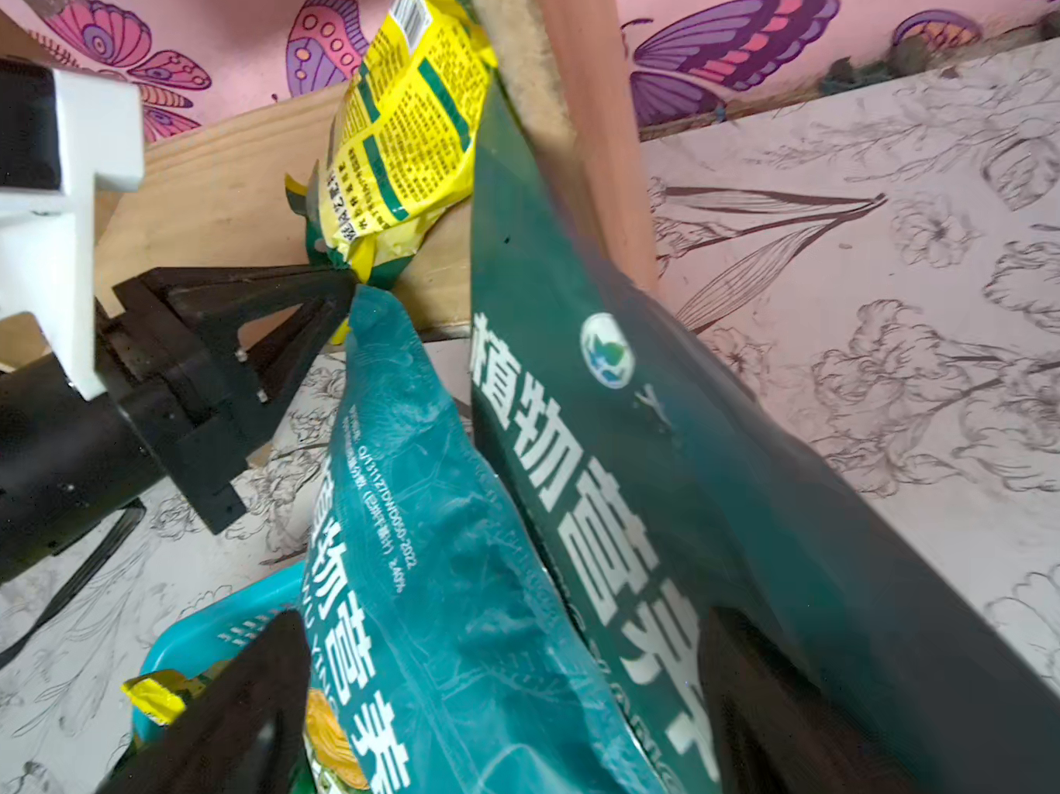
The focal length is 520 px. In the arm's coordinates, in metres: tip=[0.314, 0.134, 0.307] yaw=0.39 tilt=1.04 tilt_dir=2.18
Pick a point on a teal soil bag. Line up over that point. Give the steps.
Teal soil bag: at (457, 679)
Going straight down, the gripper lands at: (587, 652)
Error right in the image ≈ -0.042 m
Error up in the image ≈ -0.005 m
Image right, in the arm's axes = (cos(yaw), sin(yaw)) = (cos(0.39), sin(0.39)) = (0.925, 0.380)
Image up, in the arm's axes = (-sin(yaw), cos(yaw)) = (-0.380, 0.925)
Move = error right × image right + error up × image up = -0.042 × (0.925, 0.380) + (-0.005) × (-0.380, 0.925) = (-0.037, -0.021) m
Goal = tip + move = (0.314, 0.134) + (-0.037, -0.021) = (0.277, 0.113) m
Distance to move = √((-0.037)² + (-0.021)²) = 0.043 m
Already lined up (within 0.02 m)? 0.043 ≥ 0.02, so no
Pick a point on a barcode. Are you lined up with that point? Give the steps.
Barcode: at (411, 18)
Going straight down, the gripper lands at: (587, 652)
Error right in the image ≈ -0.042 m
Error up in the image ≈ 0.203 m
Image right, in the arm's axes = (cos(yaw), sin(yaw)) = (cos(0.39), sin(0.39)) = (0.925, 0.380)
Image up, in the arm's axes = (-sin(yaw), cos(yaw)) = (-0.380, 0.925)
Move = error right × image right + error up × image up = -0.042 × (0.925, 0.380) + 0.203 × (-0.380, 0.925) = (-0.116, 0.172) m
Goal = tip + move = (0.314, 0.134) + (-0.116, 0.172) = (0.198, 0.306) m
Distance to move = √((-0.116)² + 0.172²) = 0.207 m
Lined up (within 0.02 m)? 0.207 ≥ 0.02, so no
